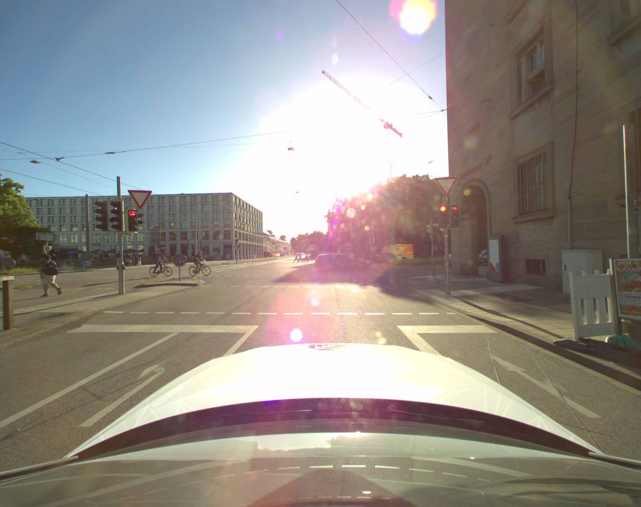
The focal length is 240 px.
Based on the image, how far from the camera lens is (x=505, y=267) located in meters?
10.0

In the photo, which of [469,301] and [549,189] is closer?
[469,301]

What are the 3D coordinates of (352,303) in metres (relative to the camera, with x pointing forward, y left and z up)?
(7.49, -0.87, -1.58)

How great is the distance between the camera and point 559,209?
25.1ft

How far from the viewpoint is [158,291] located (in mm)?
9922

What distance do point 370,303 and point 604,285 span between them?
15.9 ft

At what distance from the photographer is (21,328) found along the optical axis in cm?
478

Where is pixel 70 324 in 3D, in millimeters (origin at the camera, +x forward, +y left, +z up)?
(5373, 5702, -1610)

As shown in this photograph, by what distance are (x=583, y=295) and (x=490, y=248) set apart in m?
7.54

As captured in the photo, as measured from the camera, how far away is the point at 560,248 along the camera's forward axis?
7.67m

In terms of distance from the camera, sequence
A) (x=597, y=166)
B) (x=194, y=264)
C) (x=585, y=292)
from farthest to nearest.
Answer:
(x=194, y=264)
(x=597, y=166)
(x=585, y=292)

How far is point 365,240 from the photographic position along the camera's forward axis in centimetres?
4422

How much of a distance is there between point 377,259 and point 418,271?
1371 cm

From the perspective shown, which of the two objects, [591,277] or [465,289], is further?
[465,289]

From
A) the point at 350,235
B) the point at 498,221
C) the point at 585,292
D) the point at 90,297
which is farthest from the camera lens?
the point at 350,235

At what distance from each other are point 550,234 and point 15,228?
62380mm

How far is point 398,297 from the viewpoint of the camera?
8.42 metres

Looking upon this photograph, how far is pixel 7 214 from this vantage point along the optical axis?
1410 inches

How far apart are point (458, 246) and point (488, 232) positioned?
269cm

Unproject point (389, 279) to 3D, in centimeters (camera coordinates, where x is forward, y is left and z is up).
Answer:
(1403, -378, -158)

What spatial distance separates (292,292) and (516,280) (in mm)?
8858

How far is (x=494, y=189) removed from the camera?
10.6 metres
